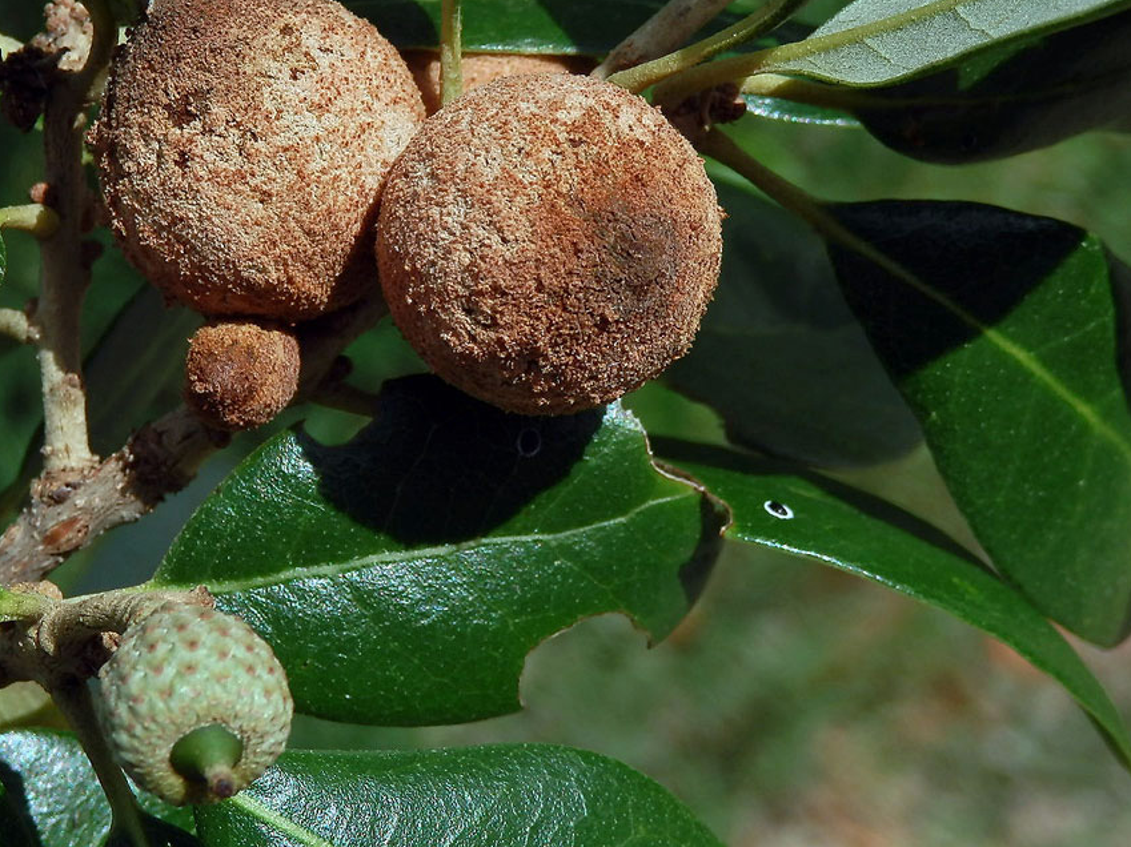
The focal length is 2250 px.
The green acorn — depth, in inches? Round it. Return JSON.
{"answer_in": 6}

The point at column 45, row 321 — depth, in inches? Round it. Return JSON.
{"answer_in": 7}

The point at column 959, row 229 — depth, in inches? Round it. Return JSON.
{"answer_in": 7}

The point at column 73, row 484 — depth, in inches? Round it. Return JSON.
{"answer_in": 7}

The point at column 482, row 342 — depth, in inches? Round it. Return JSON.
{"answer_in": 6}

